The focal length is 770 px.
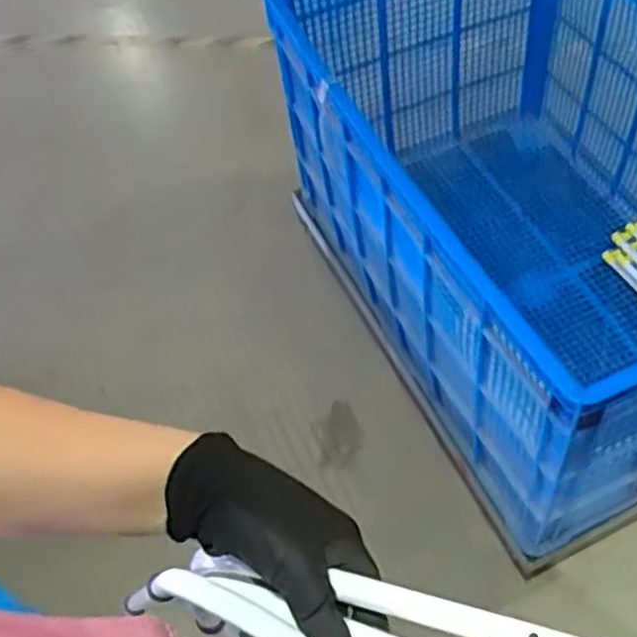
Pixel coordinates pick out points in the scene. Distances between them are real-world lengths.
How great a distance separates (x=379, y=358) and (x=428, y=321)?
38.1 centimetres

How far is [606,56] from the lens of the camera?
1726 millimetres

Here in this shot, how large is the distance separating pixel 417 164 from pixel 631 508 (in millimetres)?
1069

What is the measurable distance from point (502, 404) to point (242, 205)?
112.9cm

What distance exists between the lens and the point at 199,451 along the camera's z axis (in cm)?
41.9

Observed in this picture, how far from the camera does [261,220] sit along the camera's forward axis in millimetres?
2037

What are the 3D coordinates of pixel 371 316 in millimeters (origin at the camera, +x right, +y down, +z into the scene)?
(122, -2, 1717)

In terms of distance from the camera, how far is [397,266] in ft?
4.67

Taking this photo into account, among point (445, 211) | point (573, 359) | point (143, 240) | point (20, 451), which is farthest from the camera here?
point (143, 240)

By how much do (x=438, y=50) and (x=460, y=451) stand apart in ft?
3.12

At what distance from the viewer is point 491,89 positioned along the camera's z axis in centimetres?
196.7

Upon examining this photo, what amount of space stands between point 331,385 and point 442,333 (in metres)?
0.51

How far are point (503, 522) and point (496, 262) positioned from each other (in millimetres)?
667

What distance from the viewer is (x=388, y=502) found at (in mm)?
1688

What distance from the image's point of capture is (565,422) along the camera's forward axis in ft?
3.16

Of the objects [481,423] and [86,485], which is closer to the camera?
[86,485]

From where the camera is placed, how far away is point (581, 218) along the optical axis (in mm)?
1834

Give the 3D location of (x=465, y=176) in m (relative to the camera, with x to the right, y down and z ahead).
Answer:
(0.384, -0.362, 1.995)

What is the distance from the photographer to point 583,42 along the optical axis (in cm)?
176.4

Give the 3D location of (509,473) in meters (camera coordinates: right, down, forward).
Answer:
(0.320, 0.258, 1.240)

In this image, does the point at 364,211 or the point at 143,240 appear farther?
the point at 143,240

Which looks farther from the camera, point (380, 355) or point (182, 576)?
point (380, 355)

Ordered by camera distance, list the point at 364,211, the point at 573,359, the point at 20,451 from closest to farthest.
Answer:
the point at 20,451, the point at 364,211, the point at 573,359
